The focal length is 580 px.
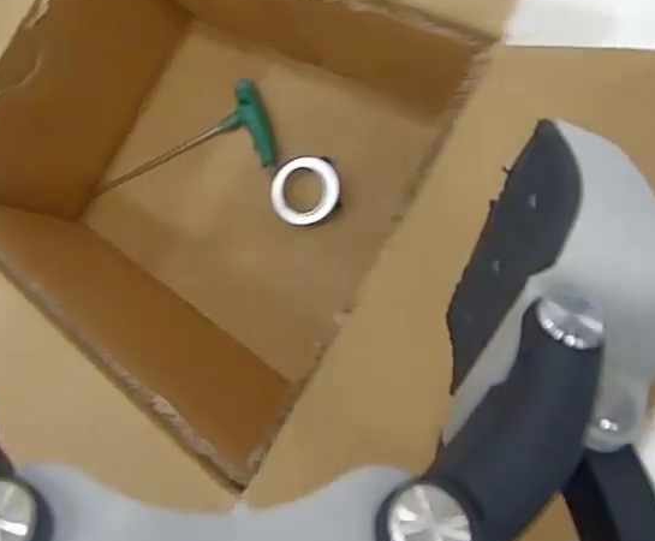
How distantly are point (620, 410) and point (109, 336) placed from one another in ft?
1.00

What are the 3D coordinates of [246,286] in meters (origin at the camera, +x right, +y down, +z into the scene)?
(-0.064, 0.012, 0.450)

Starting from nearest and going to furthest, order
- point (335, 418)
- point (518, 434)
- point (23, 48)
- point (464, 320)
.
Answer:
point (518, 434) → point (464, 320) → point (335, 418) → point (23, 48)

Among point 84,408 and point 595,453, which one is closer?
point 595,453

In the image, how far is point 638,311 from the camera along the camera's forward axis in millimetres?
85

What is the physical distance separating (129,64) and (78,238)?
0.16 m

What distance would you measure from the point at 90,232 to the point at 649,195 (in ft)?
1.58

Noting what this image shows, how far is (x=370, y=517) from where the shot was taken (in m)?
0.07

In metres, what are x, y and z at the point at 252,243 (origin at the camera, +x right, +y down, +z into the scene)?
(-0.060, -0.021, 0.451)

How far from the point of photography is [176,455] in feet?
0.94

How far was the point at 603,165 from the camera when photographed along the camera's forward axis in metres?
0.09

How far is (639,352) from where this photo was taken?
0.09 metres

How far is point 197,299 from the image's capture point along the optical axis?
46.4 centimetres

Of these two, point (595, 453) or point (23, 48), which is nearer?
point (595, 453)

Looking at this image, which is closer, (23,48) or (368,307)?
(368,307)

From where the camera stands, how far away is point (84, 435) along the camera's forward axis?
30.1 cm

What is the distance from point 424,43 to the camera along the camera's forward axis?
27.3 cm

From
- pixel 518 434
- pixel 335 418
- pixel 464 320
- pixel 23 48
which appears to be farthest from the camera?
pixel 23 48

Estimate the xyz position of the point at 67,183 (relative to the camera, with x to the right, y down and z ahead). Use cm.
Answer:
(-23.1, -7.3, 47.8)

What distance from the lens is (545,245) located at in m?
0.09

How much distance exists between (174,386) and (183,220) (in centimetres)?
18.1

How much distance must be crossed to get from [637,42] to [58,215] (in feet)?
1.55
